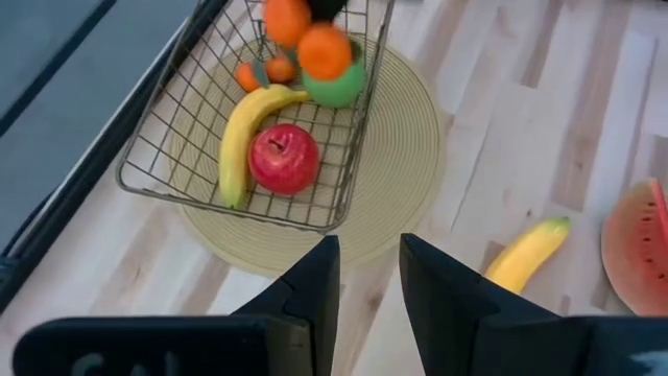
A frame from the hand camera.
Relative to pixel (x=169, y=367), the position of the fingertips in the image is higher.
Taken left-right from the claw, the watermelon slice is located 11.7 in to the right.
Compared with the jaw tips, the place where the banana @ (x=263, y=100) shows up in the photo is higher.
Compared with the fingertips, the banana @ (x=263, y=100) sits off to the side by 4.2 in to the left.
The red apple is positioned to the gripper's left.
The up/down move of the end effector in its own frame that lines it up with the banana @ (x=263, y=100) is 0.7 in up.
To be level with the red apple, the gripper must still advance 10.6 in.
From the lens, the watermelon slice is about 13.7 in away.
